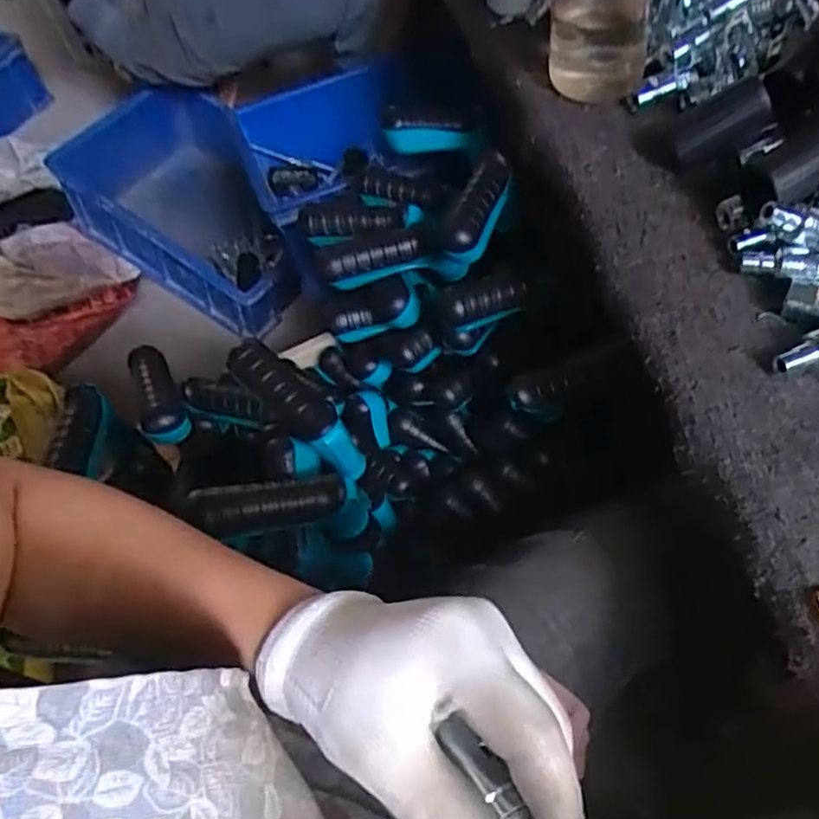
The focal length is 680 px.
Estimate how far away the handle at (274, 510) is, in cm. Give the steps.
Edge pixels: (182, 516), (346, 497)
Physical size ≈ 11.5 cm
Size in the image = √((346 - 182)² + (516 - 497)²) = 165 px
Depth = focal length × physical size / size in the image = 680 × 11.5 / 165 = 47.4 cm
